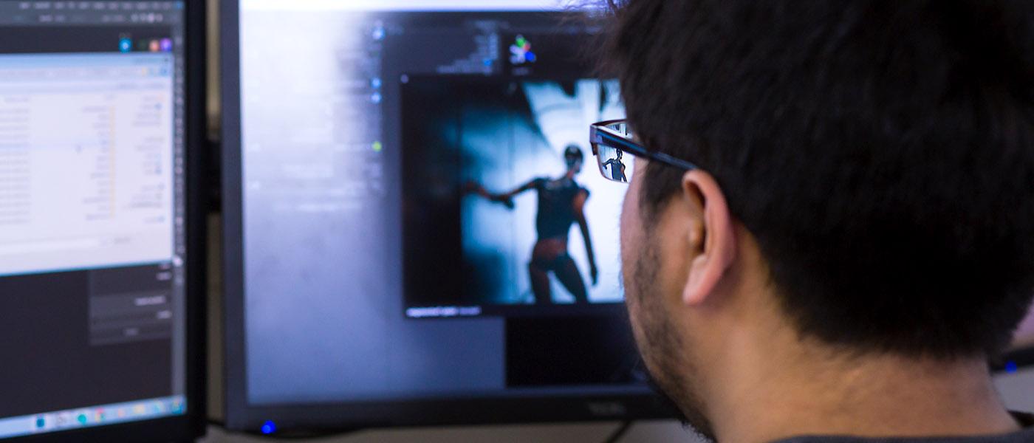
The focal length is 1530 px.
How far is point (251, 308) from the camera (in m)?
1.075
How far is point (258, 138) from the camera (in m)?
1.074
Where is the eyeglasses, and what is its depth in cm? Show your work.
Position in the image: (622, 144)
Endpoints: (589, 139), (695, 168)
Apparent span = sqrt((695 - 589)^2 + (168 - 139)^2) = 110 px
True span: about 6.5 cm
Depth = focal length * true span / apparent span = 1530 * 6.5 / 110 = 90.4 cm
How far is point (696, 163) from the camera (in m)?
0.808
